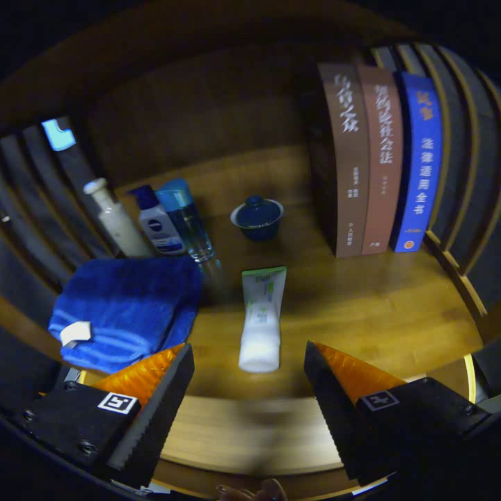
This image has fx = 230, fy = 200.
The tube has a width of 0.033m.
